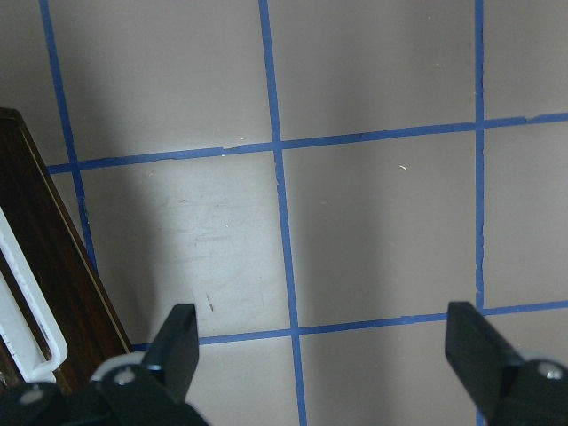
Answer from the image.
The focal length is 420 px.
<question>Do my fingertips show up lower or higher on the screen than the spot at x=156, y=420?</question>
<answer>higher</answer>
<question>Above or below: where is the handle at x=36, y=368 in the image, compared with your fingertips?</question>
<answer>below</answer>
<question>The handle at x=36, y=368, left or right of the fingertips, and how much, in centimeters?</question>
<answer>left by 22.7 cm</answer>
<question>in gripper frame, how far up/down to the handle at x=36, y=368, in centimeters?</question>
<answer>down by 12.9 cm</answer>
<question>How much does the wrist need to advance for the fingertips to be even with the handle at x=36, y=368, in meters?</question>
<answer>0.158 m</answer>
